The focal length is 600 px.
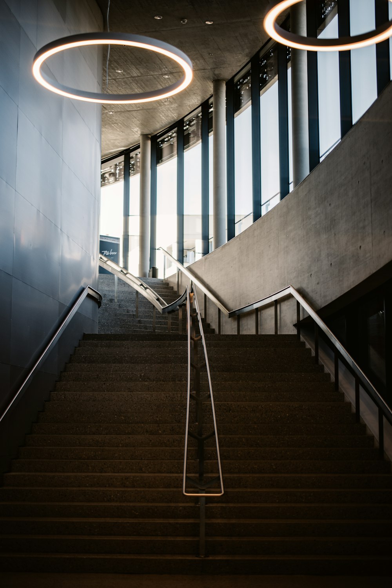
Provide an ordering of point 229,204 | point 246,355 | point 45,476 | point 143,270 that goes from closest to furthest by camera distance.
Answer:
point 45,476 → point 246,355 → point 229,204 → point 143,270

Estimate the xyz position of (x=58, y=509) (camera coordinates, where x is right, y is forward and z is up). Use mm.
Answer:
(-1278, 5555, -1999)

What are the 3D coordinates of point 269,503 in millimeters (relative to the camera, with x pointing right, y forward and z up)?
(694, 5684, -1986)

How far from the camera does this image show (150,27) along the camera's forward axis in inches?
515

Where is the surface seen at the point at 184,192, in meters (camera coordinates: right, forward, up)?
(-0.35, 18.73, 3.18)

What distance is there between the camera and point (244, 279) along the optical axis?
1252 centimetres

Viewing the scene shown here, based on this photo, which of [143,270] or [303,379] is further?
[143,270]

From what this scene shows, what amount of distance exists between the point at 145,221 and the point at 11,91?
13.6 metres

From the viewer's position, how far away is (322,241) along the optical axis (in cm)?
901

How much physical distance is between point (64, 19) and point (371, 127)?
4785 mm

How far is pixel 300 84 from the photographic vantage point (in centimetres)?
1155

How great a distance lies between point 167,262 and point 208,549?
1375 centimetres

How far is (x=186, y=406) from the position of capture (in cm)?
719

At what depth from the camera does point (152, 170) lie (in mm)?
20500

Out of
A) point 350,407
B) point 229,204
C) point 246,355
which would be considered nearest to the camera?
point 350,407

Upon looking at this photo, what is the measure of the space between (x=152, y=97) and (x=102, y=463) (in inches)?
163

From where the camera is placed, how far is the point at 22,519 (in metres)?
5.35

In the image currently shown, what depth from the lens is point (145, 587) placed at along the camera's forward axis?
4559 millimetres

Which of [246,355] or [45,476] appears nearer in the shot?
[45,476]

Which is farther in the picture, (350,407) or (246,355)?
(246,355)

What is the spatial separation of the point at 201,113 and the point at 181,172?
201 cm

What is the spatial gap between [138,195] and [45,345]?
578 inches

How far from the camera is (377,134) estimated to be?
23.5 feet
